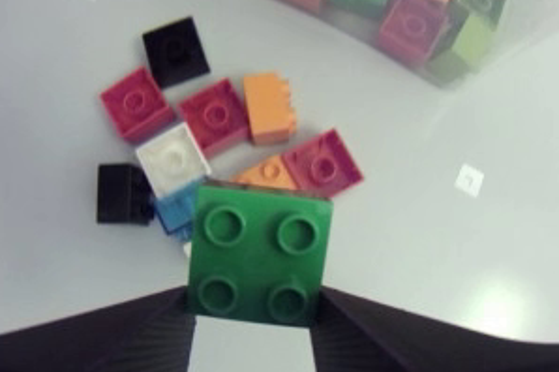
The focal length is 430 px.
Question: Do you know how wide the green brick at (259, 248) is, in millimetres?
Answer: 29 millimetres

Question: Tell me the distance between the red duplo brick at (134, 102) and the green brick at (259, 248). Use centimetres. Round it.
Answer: 17 centimetres

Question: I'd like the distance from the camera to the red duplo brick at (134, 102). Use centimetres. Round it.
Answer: 24 centimetres

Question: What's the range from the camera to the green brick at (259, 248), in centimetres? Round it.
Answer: 9 centimetres

